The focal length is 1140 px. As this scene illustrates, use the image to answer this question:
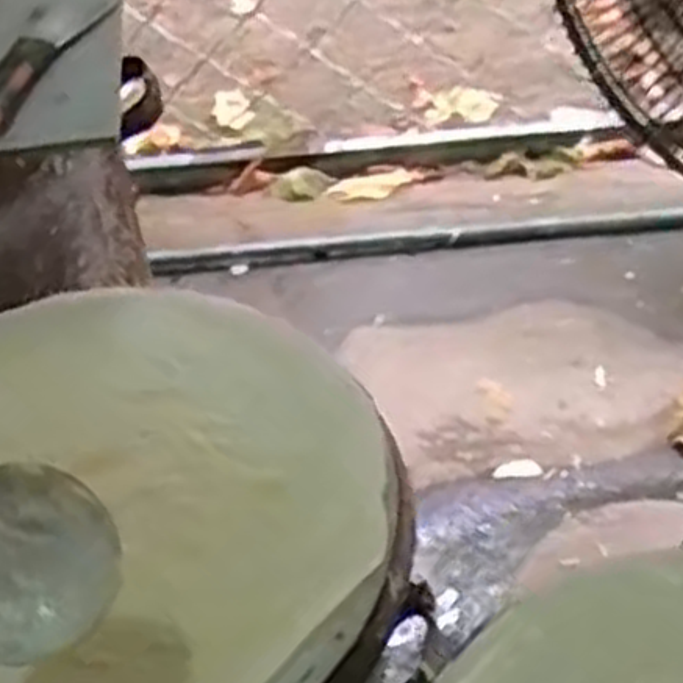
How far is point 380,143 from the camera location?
8.073 feet

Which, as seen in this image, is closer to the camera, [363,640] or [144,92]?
[363,640]

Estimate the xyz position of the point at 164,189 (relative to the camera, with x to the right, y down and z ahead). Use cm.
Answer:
(-36.9, -31.4, 237.4)

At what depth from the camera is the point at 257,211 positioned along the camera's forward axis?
2.250 metres

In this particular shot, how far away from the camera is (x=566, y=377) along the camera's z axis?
1.875 metres

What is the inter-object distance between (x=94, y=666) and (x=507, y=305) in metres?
1.416

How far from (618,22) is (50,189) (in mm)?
462

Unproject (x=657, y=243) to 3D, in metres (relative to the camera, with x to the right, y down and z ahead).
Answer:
(0.551, -0.170, 2.090)

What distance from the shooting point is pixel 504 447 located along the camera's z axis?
1.788 meters

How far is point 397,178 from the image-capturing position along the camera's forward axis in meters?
2.345

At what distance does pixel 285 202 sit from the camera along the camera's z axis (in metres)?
2.285

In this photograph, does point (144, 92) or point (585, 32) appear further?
point (144, 92)

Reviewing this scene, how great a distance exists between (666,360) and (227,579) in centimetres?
135.3

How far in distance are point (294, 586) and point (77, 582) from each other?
0.168 metres

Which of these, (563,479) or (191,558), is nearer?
(191,558)

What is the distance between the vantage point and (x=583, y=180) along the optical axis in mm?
2244

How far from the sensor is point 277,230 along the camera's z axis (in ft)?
7.229

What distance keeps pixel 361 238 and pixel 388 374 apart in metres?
0.382

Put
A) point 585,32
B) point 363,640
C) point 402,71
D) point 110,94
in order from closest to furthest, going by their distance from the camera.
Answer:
point 363,640, point 585,32, point 110,94, point 402,71

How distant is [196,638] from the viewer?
669 mm

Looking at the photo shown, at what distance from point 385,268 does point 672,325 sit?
0.501 m

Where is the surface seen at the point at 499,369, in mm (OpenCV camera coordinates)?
(254, 48, 1892)

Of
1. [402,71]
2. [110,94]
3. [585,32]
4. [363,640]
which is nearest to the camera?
[363,640]
